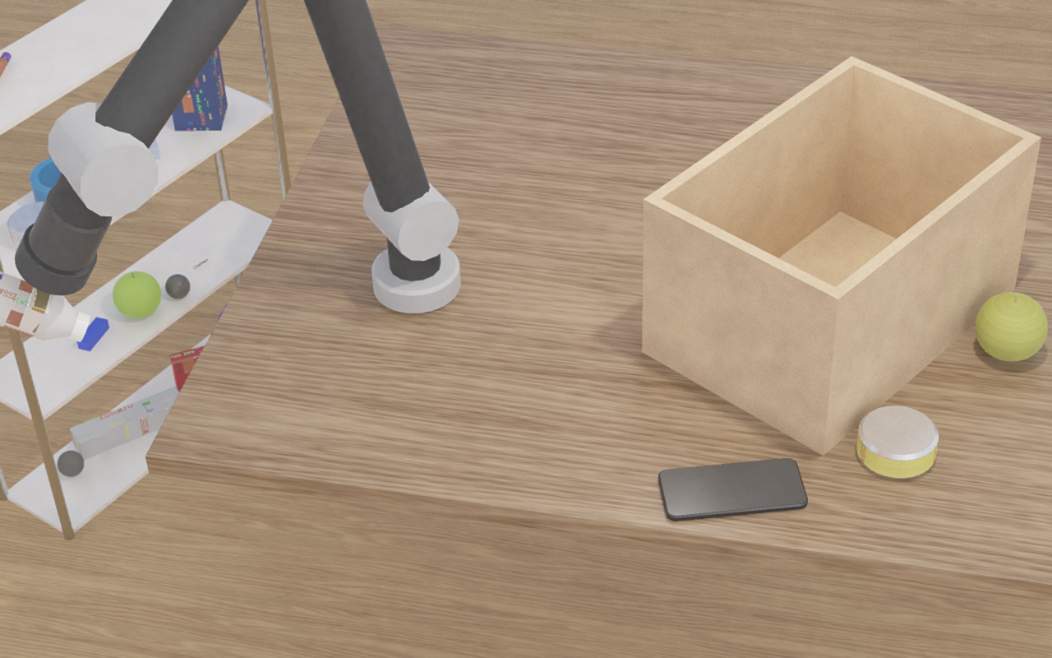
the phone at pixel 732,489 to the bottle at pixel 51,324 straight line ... 0.74 m.
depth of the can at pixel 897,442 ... 2.03 m.
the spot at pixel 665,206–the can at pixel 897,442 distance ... 0.35 m.
